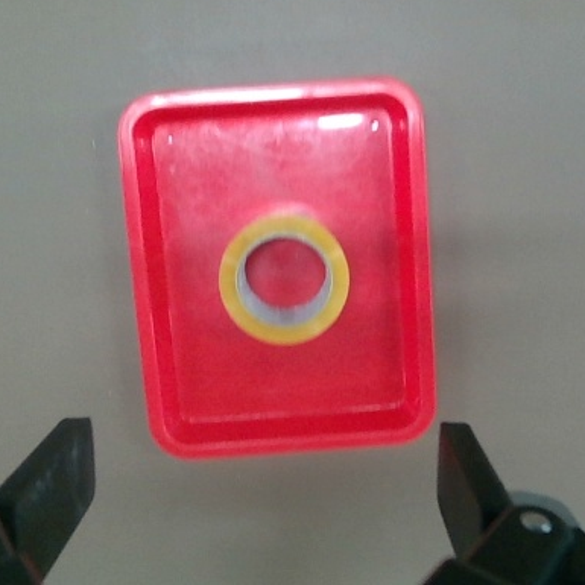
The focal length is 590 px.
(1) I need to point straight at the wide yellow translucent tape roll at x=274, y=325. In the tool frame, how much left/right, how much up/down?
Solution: Left by 1.8 cm, down by 7.0 cm.
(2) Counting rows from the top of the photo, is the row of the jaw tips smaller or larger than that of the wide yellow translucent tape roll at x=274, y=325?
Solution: Larger.
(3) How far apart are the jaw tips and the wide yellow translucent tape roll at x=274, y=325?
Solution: Approximately 34.9 cm.
